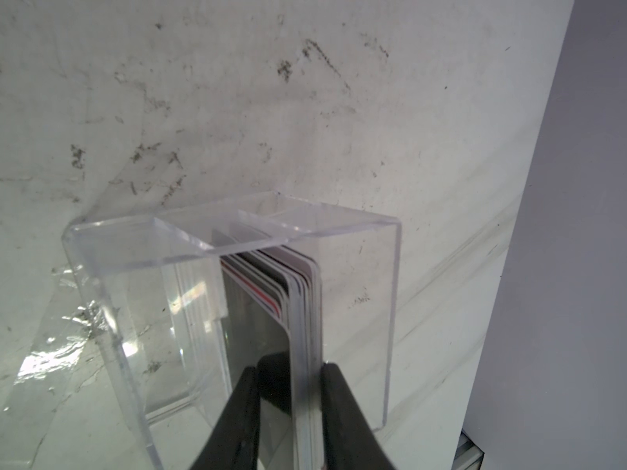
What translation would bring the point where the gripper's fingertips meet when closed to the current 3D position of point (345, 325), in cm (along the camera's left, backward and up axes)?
(-3.1, -10.2, -1.3)

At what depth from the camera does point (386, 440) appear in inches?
10.93

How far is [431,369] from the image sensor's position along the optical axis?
0.28 meters

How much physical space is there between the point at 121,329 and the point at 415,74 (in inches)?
8.28

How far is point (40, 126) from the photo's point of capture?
85 millimetres

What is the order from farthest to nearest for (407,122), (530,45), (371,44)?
(530,45) > (407,122) > (371,44)

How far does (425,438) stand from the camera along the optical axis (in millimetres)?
322

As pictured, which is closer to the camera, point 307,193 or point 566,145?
point 307,193

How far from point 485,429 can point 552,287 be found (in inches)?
9.23

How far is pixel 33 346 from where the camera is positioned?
101mm

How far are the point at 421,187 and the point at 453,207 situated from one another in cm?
4.6

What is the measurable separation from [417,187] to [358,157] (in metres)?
0.06

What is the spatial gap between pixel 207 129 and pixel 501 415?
508 millimetres

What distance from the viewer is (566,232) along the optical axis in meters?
0.31

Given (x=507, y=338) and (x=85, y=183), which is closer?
(x=85, y=183)

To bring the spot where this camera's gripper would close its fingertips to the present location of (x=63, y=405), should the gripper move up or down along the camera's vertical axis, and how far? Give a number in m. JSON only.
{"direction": "down", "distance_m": 0.026}

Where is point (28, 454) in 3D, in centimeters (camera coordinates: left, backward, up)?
(13.3, -11.1, -9.6)

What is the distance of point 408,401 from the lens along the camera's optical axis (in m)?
0.28

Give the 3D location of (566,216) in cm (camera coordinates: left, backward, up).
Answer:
(-26.8, -31.2, 1.9)

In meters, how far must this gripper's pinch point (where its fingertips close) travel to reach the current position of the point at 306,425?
0.01

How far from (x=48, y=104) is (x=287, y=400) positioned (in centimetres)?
12.8

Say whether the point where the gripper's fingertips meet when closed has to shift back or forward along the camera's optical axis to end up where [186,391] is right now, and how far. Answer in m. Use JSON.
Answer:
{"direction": "forward", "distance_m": 0.049}

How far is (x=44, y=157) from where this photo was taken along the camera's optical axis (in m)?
0.09

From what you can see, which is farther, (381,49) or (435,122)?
(435,122)

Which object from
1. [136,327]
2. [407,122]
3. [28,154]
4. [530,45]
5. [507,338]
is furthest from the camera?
[507,338]

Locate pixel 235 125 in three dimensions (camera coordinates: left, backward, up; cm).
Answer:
(3.7, -12.0, 4.8)

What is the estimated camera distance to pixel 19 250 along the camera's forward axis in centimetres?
9.1
